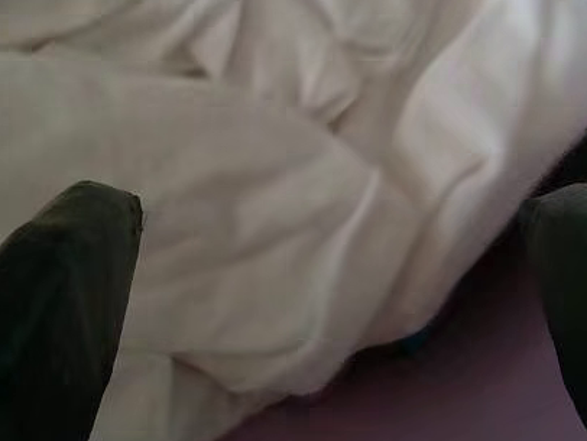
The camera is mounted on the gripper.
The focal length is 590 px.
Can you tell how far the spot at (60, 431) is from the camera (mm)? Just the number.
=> 71
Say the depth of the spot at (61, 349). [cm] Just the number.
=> 6.9
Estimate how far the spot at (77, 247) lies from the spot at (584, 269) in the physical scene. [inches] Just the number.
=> 2.7
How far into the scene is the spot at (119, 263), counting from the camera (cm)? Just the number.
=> 9.1
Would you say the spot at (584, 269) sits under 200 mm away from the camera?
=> yep
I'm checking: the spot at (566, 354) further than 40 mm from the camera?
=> yep
